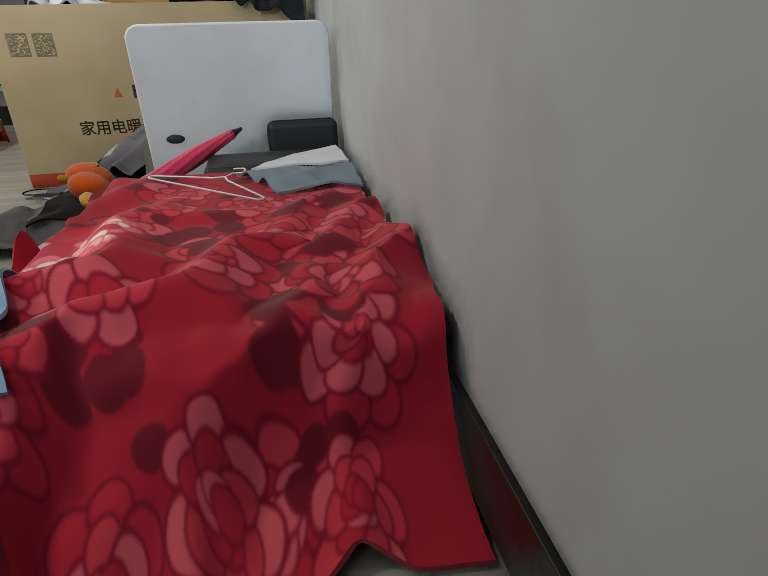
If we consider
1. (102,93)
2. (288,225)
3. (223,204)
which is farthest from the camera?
(102,93)

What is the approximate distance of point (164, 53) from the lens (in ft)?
4.460

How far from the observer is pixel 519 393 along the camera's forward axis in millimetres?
511

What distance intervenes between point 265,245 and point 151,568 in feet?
1.436

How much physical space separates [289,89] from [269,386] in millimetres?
1073

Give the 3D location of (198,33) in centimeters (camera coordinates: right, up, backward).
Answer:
(-45.9, 63.0, -135.3)

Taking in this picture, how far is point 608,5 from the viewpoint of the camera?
0.319 m

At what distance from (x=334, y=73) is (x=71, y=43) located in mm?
914

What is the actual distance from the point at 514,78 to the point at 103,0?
1.953m

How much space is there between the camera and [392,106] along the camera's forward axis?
0.890 metres

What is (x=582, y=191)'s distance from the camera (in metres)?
0.368

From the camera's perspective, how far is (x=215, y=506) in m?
0.569

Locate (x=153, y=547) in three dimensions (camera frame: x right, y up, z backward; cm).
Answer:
(-22.9, -25.8, -54.4)

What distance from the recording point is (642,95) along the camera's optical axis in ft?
0.981

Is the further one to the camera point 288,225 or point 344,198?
point 344,198

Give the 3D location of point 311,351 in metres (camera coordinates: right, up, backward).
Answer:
(-0.084, -0.073, -0.630)

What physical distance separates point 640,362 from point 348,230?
0.604 meters

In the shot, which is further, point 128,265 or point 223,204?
point 223,204

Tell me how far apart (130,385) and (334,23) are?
118.5 cm

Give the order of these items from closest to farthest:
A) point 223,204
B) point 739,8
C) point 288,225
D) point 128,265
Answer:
1. point 739,8
2. point 128,265
3. point 288,225
4. point 223,204

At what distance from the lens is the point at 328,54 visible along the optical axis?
4.723ft

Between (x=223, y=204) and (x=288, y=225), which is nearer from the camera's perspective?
(x=288, y=225)

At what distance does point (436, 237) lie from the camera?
2.377ft
